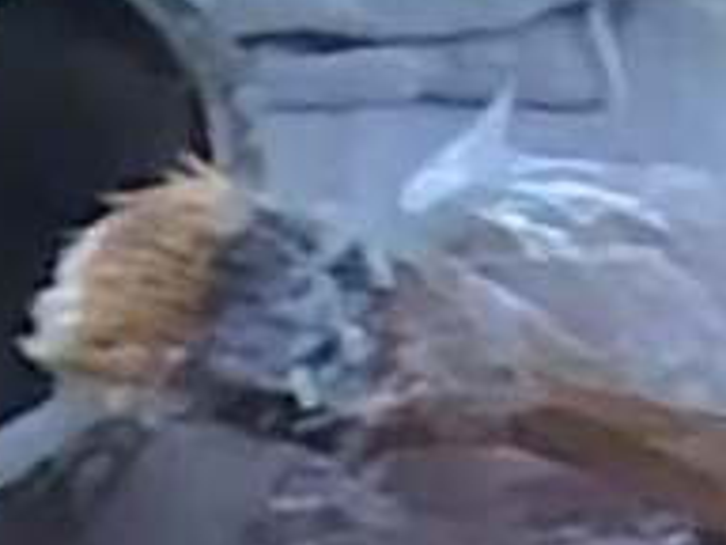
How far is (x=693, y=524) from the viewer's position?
40.4cm

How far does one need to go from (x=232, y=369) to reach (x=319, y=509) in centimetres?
4.1

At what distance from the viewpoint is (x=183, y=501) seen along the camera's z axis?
0.443m

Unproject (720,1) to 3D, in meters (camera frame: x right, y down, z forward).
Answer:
(0.099, -0.075, 0.636)

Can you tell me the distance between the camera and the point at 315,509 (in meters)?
0.421

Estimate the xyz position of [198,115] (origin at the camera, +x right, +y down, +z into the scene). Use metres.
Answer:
(-0.035, -0.033, 0.482)

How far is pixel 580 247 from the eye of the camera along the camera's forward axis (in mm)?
467

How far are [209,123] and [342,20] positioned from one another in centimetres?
14.8

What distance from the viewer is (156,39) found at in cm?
50.7

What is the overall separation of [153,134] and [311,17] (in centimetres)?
12.6

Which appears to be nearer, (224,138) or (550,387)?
(550,387)

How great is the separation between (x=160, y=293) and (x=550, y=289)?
89mm

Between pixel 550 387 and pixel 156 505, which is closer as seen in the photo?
pixel 550 387

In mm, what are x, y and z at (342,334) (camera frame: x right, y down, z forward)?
(-4, 11, 400)

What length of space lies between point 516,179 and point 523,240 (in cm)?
3.7

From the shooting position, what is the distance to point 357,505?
419 mm

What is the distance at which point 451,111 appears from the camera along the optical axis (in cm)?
61.2

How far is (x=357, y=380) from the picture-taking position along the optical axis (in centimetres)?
39.5

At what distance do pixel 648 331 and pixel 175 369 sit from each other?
0.103 metres

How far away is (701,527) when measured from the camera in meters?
0.404
